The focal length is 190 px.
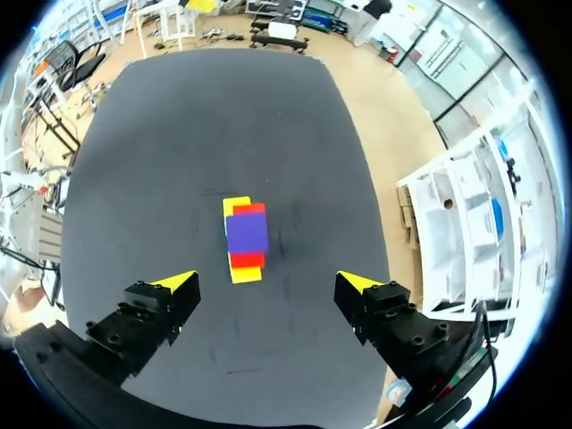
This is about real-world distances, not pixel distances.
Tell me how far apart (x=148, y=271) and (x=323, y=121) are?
44.7 centimetres

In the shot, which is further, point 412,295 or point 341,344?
point 412,295

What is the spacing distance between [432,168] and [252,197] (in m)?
1.408

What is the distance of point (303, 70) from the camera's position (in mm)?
437

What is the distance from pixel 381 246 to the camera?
0.321 m

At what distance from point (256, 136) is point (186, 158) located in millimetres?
135

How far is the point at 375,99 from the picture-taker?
5.412 ft

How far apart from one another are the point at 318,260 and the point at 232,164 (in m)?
0.216

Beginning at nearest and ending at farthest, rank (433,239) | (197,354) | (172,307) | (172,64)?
(172,307) → (197,354) → (172,64) → (433,239)

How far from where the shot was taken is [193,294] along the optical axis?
95mm

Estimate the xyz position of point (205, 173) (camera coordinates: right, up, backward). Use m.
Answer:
(-0.116, 0.058, -0.298)

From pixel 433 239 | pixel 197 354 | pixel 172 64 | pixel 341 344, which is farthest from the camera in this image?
pixel 433 239

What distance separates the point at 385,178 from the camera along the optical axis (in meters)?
1.317

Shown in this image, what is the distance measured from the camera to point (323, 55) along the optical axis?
171.2 cm

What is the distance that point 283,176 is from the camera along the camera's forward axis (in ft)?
1.063

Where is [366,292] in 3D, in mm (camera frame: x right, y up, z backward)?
(42, -38, -72)

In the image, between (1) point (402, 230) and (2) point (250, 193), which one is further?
(1) point (402, 230)

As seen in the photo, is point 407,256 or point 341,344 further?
point 407,256

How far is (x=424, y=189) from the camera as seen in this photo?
1.087 metres

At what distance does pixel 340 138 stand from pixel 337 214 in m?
0.174

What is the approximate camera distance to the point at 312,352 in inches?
9.54

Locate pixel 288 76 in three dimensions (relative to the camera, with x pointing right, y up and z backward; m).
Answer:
(0.036, 0.352, -0.413)

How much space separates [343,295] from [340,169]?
302 millimetres
